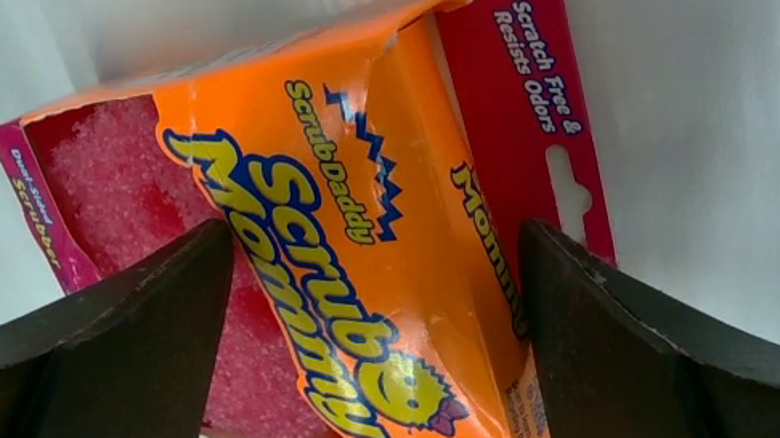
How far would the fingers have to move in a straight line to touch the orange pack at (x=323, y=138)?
0.038 m
